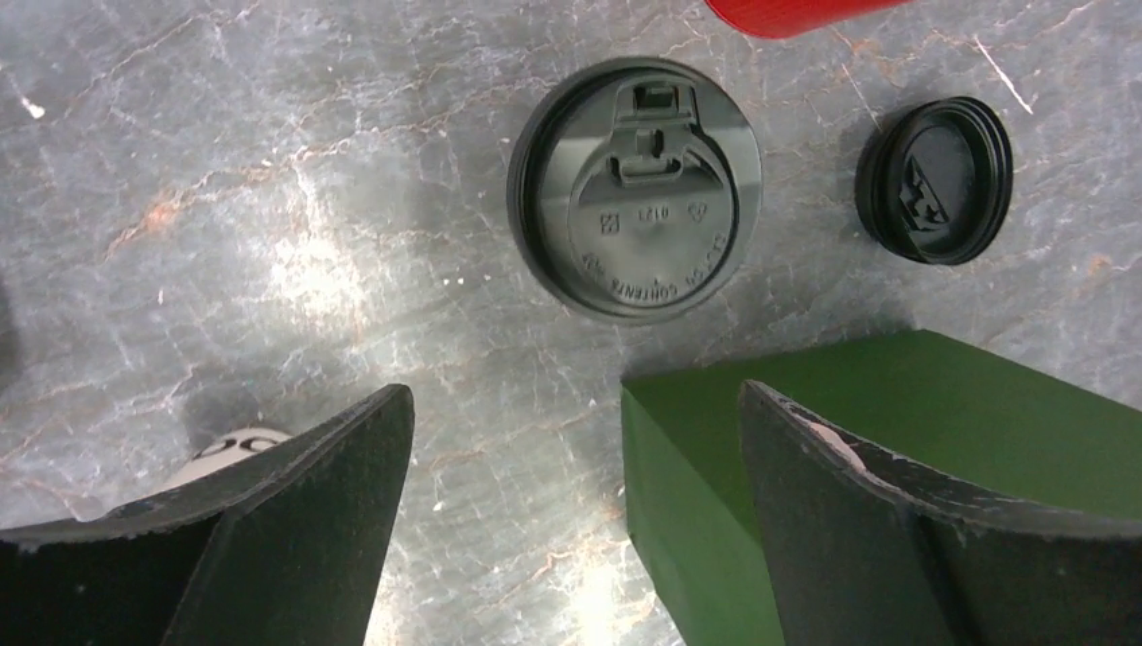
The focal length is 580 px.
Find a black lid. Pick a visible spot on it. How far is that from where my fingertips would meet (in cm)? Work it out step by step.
Where the fingertips would meet: at (572, 397), depth ≈ 14.9 cm
Black lid: at (933, 174), depth ≈ 33.4 cm
Forward = object depth − fingertip depth = 33.4 − 14.9 = 18.5 cm
Right of the fingertips ≈ 20.6 cm
Down from the fingertips ≈ -10.6 cm
Straight-line distance = √(forward² + right² + down²) = √(18.5² + 20.6² + (-10.6)²) = 29.6 cm
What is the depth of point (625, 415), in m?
0.34
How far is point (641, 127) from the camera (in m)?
0.18
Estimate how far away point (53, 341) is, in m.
0.26
